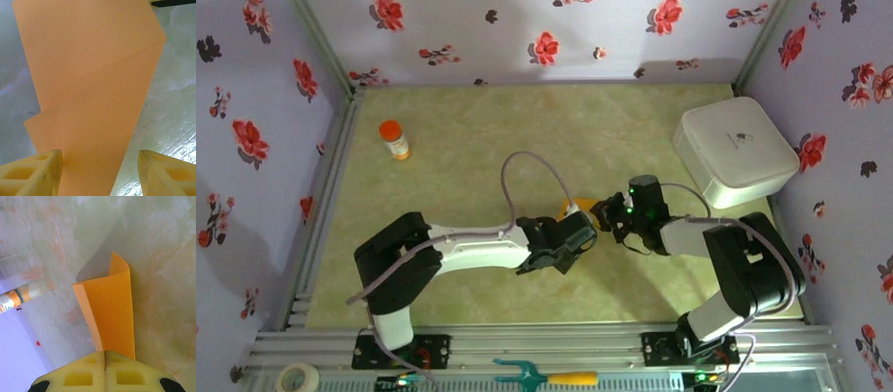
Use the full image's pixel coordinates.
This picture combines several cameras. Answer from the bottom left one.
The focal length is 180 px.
Q1. Check the distance from my fingertips to the folded orange paper near [112, 312]. [inches] Roughly is fine. Number only.
A1. 1

